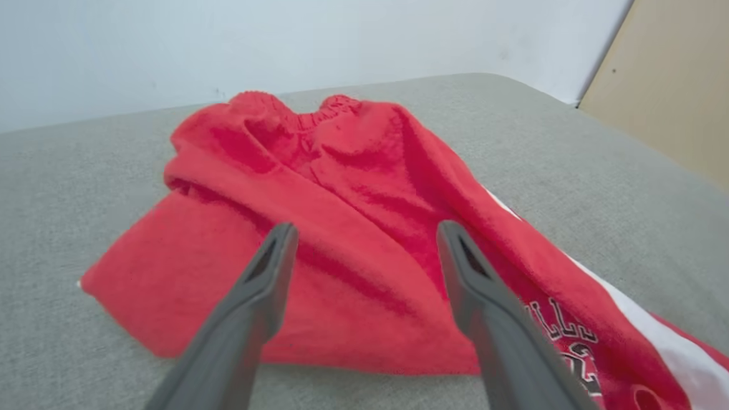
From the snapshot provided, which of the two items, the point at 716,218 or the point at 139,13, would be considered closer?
the point at 716,218

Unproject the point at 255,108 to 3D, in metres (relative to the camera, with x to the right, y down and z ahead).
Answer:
(-0.061, -0.054, 0.194)

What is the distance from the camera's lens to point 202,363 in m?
0.062

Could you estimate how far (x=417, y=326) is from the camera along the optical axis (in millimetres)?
157

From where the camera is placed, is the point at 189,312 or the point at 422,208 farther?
the point at 422,208

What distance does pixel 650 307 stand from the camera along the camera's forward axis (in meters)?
0.229

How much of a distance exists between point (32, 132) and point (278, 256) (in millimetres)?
328

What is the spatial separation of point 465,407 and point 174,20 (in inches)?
22.83

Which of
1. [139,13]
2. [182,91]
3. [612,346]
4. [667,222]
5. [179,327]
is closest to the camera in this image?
[179,327]

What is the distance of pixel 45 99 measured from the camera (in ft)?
1.498

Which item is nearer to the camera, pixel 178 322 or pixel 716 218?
pixel 178 322

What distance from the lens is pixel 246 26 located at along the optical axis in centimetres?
54.8

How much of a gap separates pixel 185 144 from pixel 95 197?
0.098 meters

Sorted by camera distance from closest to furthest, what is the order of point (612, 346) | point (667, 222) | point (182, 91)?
point (612, 346) → point (667, 222) → point (182, 91)

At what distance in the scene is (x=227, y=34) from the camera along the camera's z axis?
539 millimetres

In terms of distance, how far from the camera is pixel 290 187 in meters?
0.181

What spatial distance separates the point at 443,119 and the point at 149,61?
0.444 meters

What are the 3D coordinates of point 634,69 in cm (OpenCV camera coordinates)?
(86.0, -43.2, 109.1)

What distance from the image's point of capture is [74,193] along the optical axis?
218 mm

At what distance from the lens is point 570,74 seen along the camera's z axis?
122.2 cm

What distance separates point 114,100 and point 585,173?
2.041 ft

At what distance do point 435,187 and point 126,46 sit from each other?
51.1cm

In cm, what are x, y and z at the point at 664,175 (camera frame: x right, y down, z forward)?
(30.7, -3.0, 35.8)
